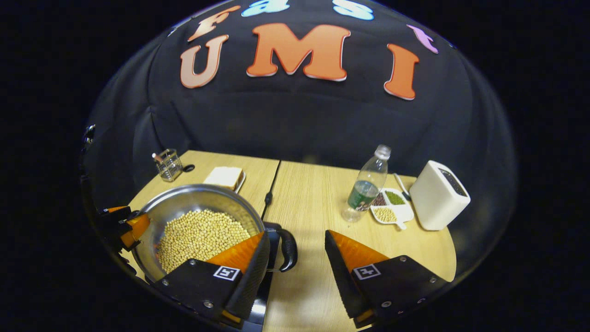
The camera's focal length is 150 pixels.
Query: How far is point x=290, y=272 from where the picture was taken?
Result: ~0.249 metres.
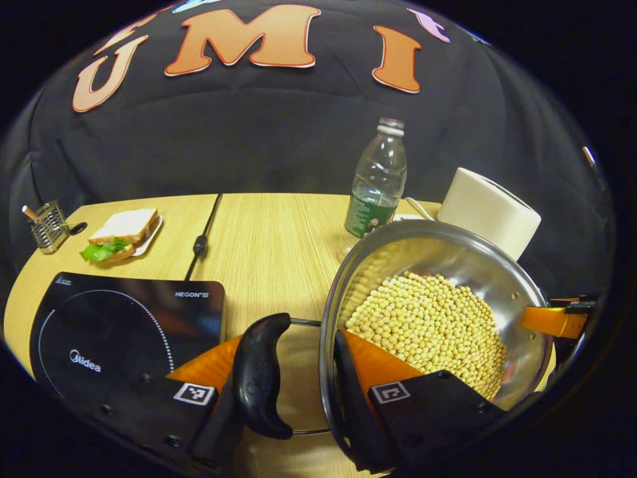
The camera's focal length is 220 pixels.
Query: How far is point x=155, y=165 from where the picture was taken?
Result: ~0.372 metres.
